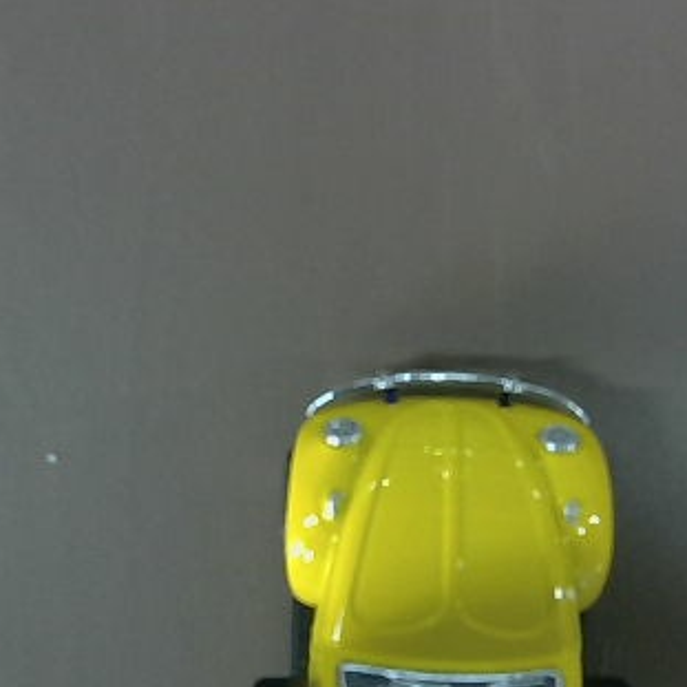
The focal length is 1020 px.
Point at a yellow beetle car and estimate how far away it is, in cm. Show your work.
Position in the image: (449, 518)
Endpoints: (308, 635), (579, 635)
Size in pixels = 579 - 308 = 271 px
Real size: about 3.6 cm
Distance from the camera = focal length * real size / size in pixels = 1020 * 3.6 / 271 = 13.5 cm
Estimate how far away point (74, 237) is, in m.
0.167
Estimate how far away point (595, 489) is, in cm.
14.3
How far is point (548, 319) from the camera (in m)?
0.167
